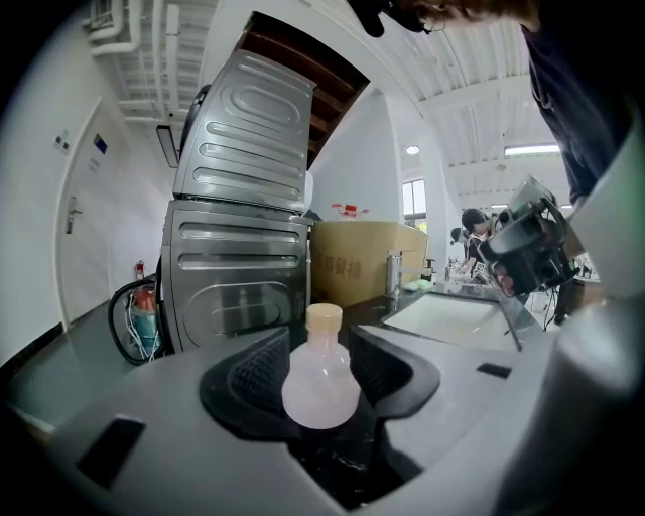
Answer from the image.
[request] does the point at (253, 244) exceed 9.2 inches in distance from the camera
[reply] yes
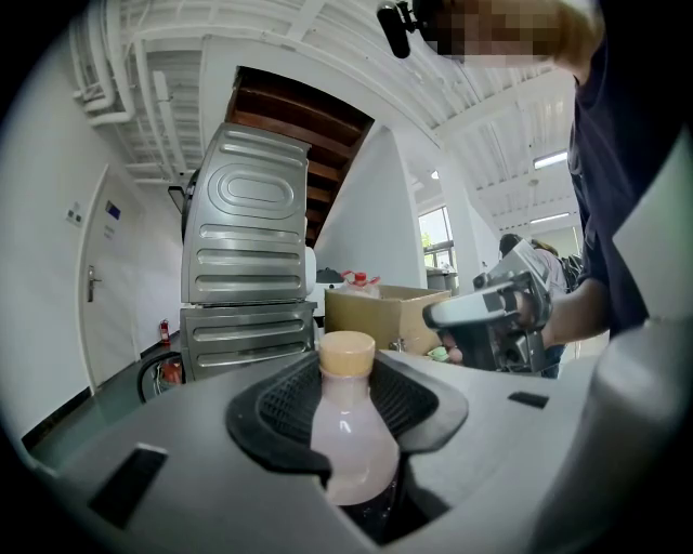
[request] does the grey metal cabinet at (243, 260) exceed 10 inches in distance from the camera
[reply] yes
